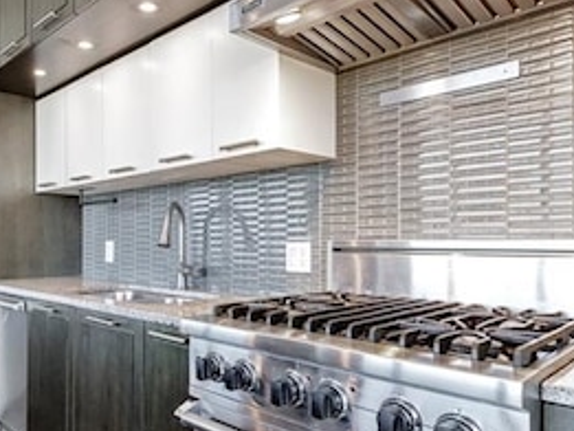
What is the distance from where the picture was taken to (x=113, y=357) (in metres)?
1.80

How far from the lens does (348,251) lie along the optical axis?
6.29ft

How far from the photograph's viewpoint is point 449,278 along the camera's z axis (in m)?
1.71

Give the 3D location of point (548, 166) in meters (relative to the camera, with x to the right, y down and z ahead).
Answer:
(0.66, -0.12, 1.60)

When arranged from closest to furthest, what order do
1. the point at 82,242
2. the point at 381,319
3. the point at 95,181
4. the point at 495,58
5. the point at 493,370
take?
the point at 493,370, the point at 381,319, the point at 495,58, the point at 95,181, the point at 82,242

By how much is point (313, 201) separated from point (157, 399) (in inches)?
35.0

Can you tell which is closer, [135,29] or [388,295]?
[388,295]

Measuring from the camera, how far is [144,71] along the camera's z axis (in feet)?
7.49

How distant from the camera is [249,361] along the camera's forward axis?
50.9 inches

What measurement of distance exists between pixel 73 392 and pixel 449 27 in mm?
1762

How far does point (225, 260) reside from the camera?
7.64 ft

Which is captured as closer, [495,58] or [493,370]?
[493,370]

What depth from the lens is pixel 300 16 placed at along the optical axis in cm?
160

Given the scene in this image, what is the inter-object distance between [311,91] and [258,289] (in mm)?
787

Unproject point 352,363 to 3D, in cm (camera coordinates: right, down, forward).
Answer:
(12, 29, 111)

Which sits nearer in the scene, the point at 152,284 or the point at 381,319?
the point at 381,319

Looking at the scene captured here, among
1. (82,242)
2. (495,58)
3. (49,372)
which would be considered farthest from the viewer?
(82,242)

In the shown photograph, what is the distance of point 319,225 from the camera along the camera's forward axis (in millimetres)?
2035

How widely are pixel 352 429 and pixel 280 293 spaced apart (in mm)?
1012

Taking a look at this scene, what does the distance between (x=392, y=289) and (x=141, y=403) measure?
0.86m

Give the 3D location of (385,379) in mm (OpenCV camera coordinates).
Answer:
(175, 310, 1072)

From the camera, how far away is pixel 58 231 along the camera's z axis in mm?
3115

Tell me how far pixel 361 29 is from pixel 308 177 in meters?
0.56
